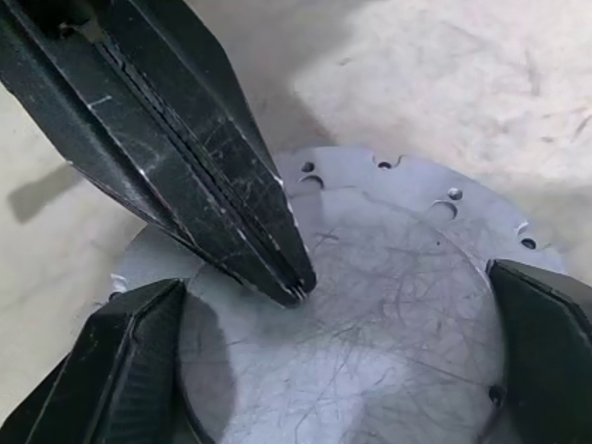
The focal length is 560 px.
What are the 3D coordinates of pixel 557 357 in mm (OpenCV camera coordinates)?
(37, 19, 78)

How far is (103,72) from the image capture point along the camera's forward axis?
0.09 meters

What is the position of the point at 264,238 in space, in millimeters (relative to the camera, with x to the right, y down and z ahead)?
(-5, 3, 88)

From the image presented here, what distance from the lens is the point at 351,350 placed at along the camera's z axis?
9.2cm

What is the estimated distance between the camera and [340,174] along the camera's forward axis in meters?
0.12

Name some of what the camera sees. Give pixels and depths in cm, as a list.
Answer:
- lid (379, 377): 9.0 cm

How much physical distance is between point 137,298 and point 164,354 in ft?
0.03

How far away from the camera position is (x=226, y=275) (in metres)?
0.10

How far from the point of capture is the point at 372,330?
9.4 centimetres

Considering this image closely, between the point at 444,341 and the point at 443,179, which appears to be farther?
the point at 443,179

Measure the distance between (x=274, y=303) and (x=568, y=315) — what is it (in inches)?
1.82

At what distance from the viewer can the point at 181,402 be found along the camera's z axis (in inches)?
3.62

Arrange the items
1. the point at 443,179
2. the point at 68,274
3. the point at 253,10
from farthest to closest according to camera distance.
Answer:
the point at 253,10
the point at 68,274
the point at 443,179

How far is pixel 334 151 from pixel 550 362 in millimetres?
61

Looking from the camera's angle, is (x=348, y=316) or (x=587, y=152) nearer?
(x=348, y=316)

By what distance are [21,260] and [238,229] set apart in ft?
0.29

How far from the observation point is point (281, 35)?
0.18m

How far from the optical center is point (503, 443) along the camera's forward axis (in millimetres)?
87
